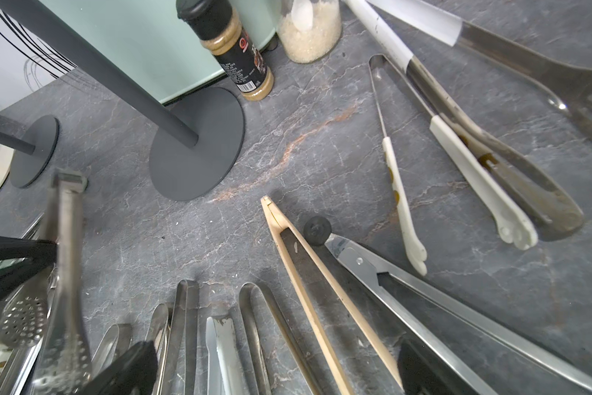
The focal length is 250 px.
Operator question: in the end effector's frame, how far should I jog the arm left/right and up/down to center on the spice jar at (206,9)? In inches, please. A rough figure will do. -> left by 2 in, up by 5 in
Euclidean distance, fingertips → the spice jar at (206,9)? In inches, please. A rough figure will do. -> approximately 9 in
